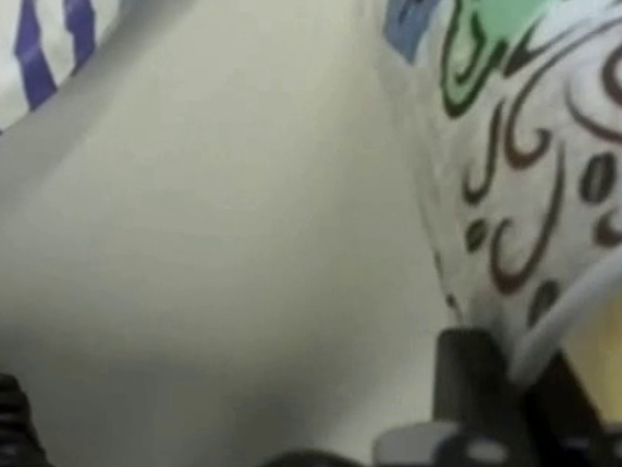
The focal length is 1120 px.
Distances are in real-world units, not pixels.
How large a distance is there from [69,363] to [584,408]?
17.4cm

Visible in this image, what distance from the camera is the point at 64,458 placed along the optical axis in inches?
12.05

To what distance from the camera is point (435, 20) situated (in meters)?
0.204

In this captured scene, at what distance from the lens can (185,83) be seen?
0.804 feet

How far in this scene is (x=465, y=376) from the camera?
150 mm

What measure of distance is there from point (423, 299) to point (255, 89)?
0.274 ft

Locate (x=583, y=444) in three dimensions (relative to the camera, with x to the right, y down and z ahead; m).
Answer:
(0.032, 0.025, 0.130)

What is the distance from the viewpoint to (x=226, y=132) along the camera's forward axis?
25.5 centimetres

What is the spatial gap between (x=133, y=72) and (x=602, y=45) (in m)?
0.109

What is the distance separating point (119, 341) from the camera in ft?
0.933

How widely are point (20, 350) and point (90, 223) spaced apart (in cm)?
4.2

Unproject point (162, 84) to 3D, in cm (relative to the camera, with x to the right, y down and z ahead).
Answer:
(-3.2, -3.2, 24.3)

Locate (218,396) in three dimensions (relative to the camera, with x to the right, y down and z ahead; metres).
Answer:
(-0.026, 0.045, 0.306)

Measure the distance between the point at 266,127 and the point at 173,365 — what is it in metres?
0.075

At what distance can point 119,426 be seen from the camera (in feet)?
0.996

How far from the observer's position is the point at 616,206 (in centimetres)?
14.4

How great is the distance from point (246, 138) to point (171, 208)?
0.98 inches

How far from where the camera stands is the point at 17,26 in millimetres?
195
